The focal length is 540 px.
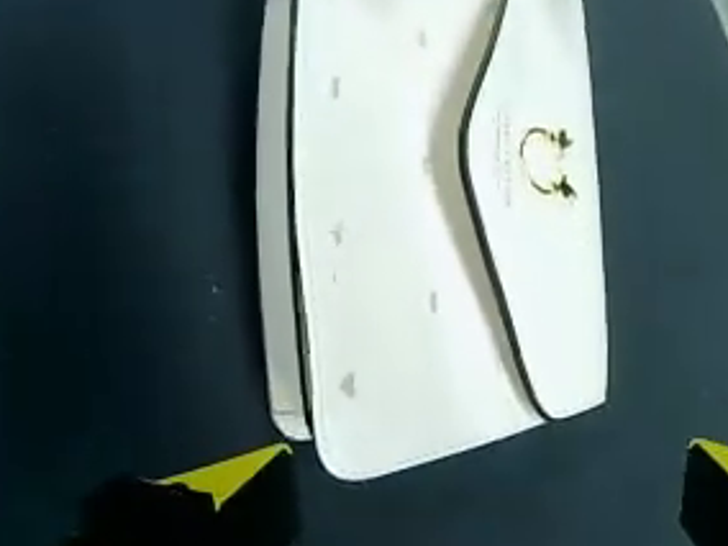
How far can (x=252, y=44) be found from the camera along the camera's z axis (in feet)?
0.747

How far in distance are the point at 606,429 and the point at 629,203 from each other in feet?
0.463

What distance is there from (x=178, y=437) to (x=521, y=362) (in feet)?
0.427

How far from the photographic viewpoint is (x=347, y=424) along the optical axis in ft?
0.524

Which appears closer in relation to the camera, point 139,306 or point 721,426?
point 139,306

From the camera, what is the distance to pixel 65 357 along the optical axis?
0.180 m

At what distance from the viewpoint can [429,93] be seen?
175mm

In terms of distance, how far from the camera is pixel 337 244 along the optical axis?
0.532 ft

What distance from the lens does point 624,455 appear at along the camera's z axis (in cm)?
27.0

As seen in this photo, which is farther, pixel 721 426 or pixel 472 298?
pixel 721 426

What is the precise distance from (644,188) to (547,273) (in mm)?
181

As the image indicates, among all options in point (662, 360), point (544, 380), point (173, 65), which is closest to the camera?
point (544, 380)

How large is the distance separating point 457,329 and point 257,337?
0.263 feet

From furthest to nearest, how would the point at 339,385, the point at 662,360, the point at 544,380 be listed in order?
1. the point at 662,360
2. the point at 544,380
3. the point at 339,385

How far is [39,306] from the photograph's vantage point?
7.03 inches

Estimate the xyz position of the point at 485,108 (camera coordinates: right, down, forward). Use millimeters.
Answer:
(39, -55, 172)

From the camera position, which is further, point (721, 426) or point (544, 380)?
point (721, 426)

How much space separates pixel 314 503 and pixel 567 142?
17.6cm

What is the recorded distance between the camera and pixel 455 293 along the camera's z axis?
0.579 ft

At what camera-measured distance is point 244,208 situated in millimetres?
216

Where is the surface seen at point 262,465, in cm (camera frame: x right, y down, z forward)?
(-2.1, 3.8, 10.3)

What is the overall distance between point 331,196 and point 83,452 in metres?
0.133

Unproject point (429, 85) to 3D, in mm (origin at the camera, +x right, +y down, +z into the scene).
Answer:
(20, -63, 175)
